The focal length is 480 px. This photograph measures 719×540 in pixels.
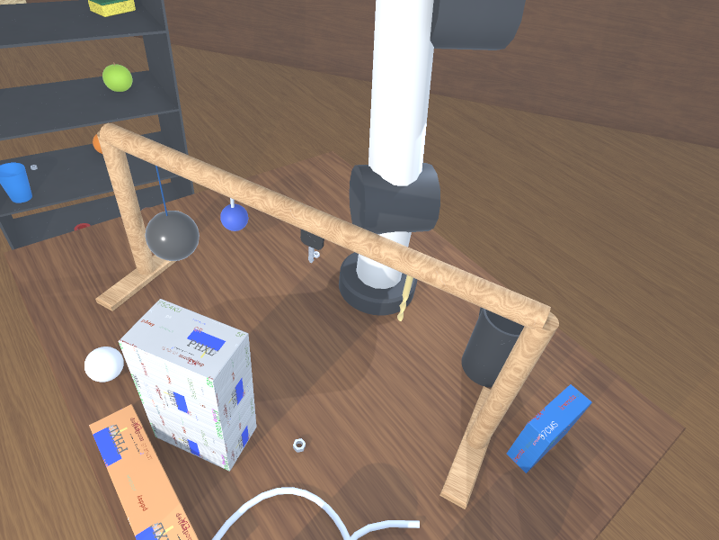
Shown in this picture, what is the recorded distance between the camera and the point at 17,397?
1.462 m

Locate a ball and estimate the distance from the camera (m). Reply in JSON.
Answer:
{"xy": [172, 236], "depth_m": 0.609}

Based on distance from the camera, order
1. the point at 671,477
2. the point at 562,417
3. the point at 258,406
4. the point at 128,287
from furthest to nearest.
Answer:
the point at 671,477 > the point at 128,287 > the point at 258,406 > the point at 562,417

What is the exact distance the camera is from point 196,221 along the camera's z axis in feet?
2.745

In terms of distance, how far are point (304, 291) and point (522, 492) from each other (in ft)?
1.315

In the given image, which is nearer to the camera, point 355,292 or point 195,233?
point 195,233

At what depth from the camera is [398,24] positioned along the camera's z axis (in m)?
0.523

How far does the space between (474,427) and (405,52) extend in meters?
0.429

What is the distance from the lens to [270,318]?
701mm

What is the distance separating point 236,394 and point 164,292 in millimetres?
303

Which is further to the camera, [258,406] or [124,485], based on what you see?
[258,406]

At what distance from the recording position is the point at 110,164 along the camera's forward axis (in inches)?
23.17

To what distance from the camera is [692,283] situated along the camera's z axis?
7.165 feet

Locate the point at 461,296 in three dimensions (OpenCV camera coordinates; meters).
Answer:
(0.094, 0.024, 0.444)

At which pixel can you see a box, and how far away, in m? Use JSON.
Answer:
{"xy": [548, 427], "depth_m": 0.532}

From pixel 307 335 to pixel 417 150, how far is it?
0.294 meters

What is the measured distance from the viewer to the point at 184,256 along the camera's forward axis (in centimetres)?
63.4

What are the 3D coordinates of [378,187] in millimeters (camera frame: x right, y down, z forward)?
(24, -102, 597)

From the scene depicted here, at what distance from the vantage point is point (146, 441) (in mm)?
516
